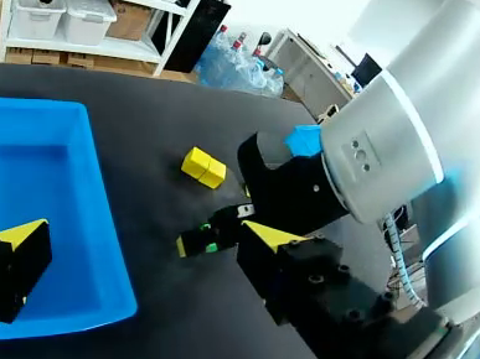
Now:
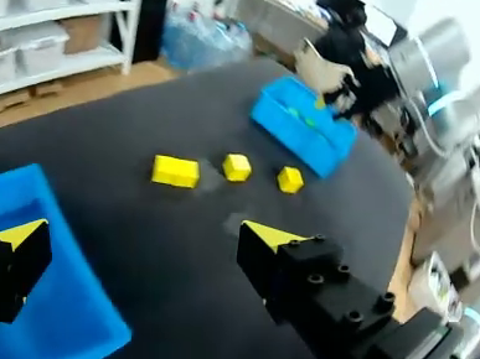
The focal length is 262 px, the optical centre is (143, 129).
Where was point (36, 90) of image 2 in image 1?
[67, 58]
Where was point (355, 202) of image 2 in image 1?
[346, 258]
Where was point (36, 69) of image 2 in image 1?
[75, 38]
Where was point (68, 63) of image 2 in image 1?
[107, 45]
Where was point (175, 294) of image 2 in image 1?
[175, 285]
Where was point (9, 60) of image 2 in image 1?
[53, 19]
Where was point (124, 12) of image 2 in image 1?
[176, 17]
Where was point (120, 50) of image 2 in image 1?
[159, 51]
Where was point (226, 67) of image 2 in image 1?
[264, 96]
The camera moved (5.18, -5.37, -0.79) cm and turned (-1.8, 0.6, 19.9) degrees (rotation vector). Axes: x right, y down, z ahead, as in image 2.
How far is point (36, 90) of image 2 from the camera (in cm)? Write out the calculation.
Same point in image 1: (67, 58)
Lens distortion: too large to triangulate
Estimated depth ≈ 158.4 cm
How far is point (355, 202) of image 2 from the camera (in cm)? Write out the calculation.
Same point in image 1: (346, 258)
Lens distortion: too large to triangulate
Estimated depth ≈ 40.7 cm
